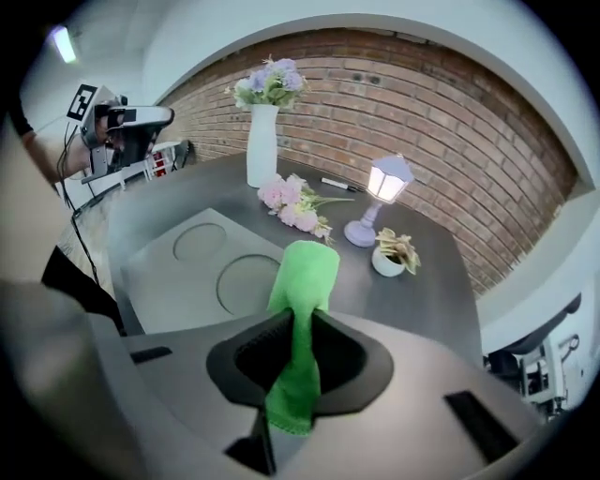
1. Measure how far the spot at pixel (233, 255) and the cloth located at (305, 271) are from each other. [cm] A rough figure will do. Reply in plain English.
Looks like 11 centimetres.
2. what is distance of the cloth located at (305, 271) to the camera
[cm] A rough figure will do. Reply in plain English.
Looks like 11 centimetres.
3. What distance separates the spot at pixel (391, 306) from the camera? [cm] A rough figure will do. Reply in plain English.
It's about 20 centimetres away.
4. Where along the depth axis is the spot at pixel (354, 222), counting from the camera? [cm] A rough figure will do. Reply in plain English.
Looks like 32 centimetres.
